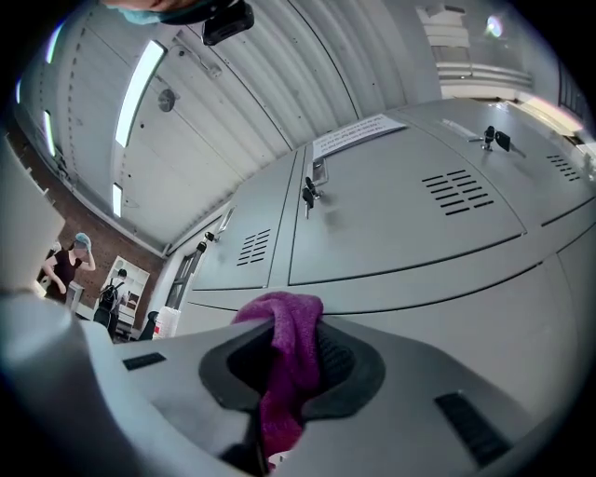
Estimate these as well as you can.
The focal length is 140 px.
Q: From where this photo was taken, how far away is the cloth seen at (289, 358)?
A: 7.0 cm
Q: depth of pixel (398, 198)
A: 13.4 cm
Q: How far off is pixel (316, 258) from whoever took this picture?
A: 15.3 cm
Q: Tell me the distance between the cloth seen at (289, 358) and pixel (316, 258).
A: 10.1 cm
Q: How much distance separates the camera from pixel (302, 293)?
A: 13.8 cm
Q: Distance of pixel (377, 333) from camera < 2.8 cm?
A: no
